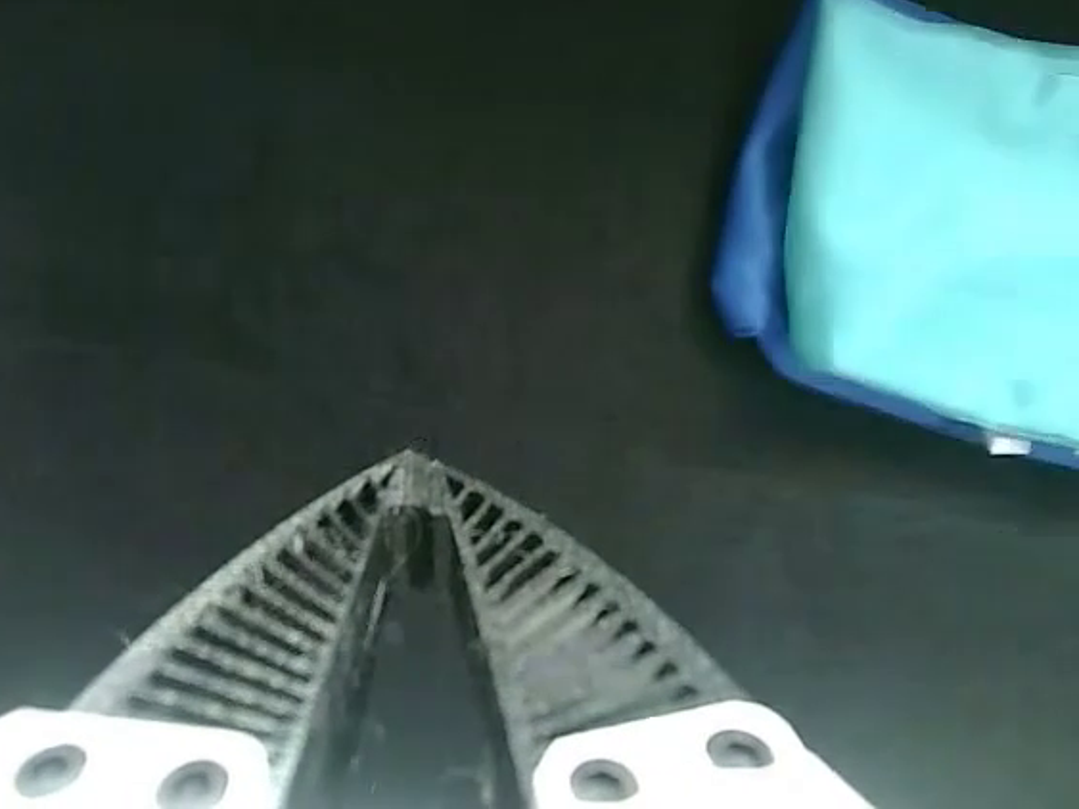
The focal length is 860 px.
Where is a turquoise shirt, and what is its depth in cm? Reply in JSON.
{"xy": [936, 255], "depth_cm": 29.8}
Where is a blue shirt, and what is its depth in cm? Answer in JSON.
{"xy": [752, 255], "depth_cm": 31.7}
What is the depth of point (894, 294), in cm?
29.1
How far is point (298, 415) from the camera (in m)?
0.33
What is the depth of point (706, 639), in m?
0.31
